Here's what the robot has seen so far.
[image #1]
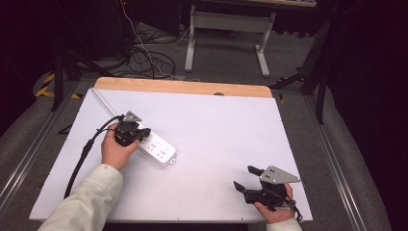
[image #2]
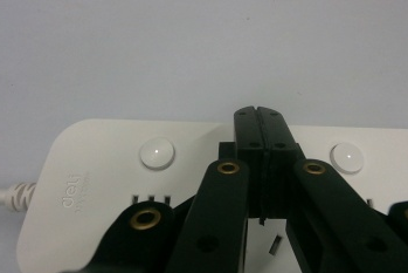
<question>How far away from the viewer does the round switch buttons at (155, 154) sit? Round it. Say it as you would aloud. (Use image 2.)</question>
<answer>eleven centimetres</answer>
